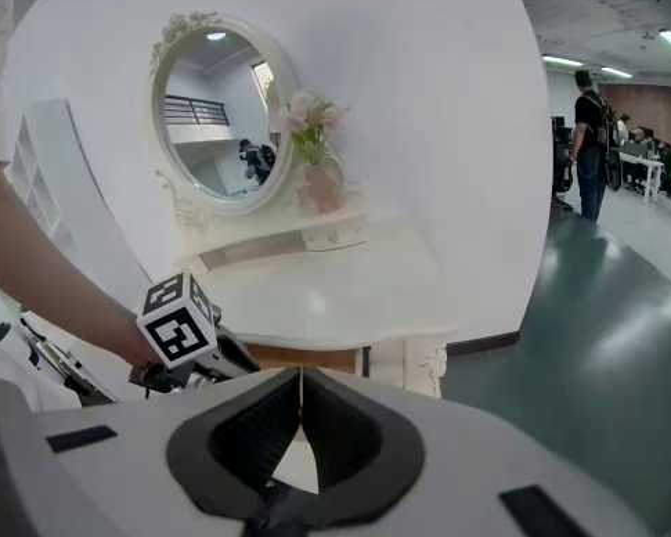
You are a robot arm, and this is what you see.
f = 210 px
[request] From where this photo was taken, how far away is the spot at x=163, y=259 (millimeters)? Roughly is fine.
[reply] Roughly 824 mm
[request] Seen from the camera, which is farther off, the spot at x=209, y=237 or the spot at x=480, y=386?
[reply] The spot at x=480, y=386
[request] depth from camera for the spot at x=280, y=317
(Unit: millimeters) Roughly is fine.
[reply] Roughly 384 mm
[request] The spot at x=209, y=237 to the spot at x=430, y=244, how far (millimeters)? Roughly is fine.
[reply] Roughly 751 mm
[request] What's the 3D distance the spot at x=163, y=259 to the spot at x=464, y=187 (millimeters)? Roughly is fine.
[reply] Roughly 1258 mm
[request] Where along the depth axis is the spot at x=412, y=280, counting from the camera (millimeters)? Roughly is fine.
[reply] Roughly 384 mm
